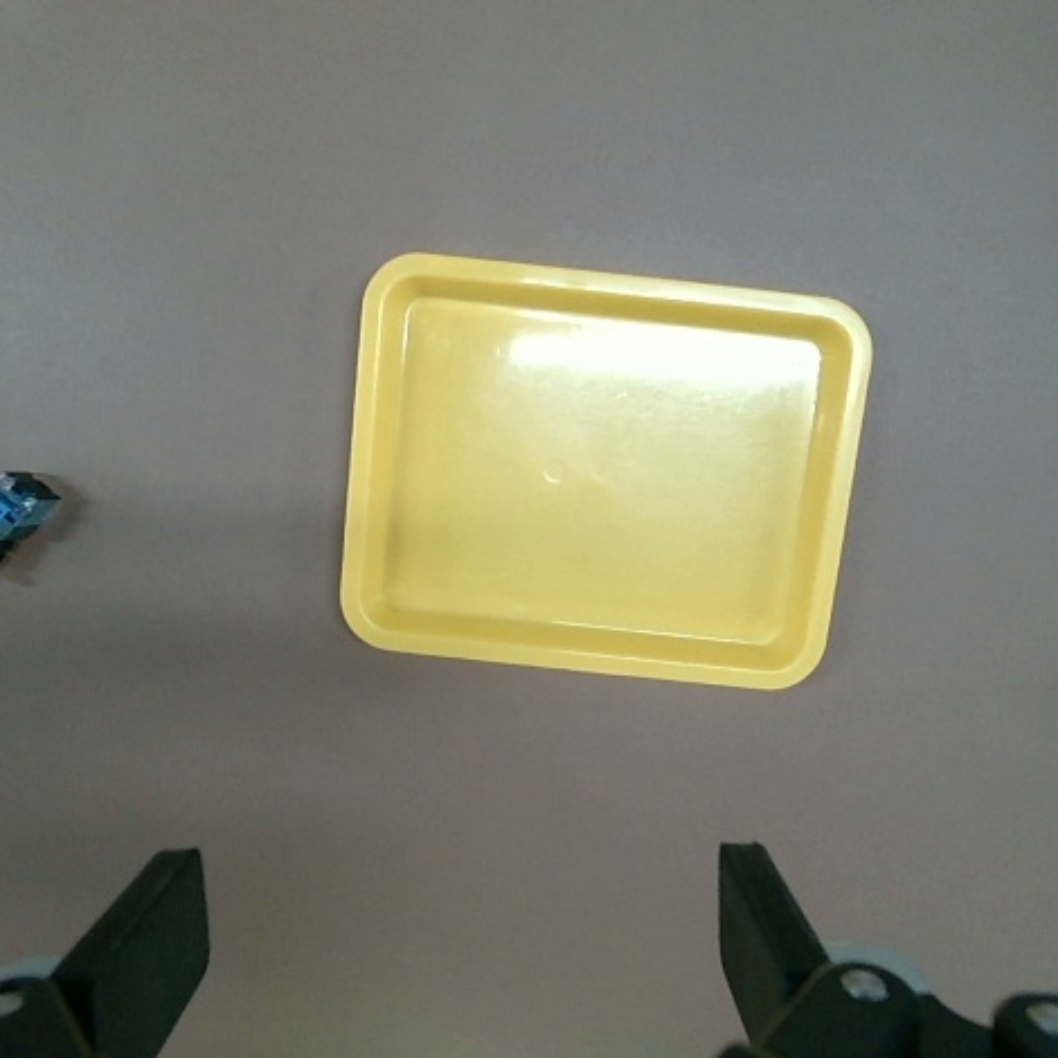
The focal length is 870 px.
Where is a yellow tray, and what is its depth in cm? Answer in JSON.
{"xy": [602, 462], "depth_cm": 60.2}
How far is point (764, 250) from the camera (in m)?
0.577
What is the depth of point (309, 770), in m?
0.639
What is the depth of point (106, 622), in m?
0.626
